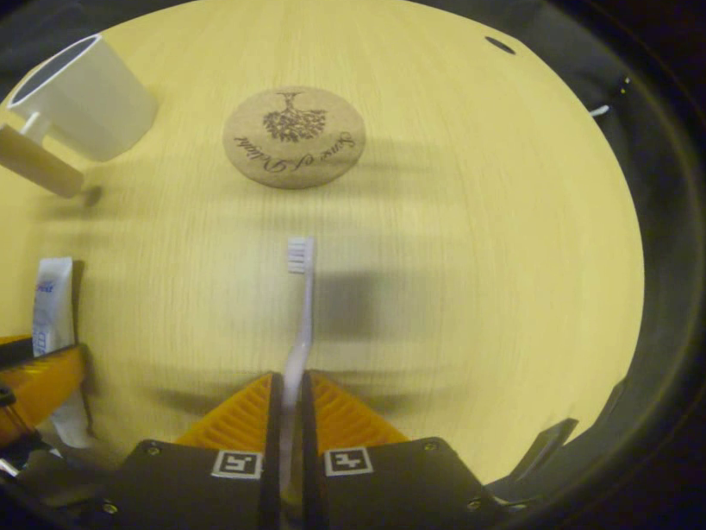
The point at <152, 152> sits 140 mm from the camera.
Measured from the camera, the point at <171, 116> is 146 mm away.
In this image, the point at <390, 121> is behind the point at <274, 295> by roughly 30 mm.
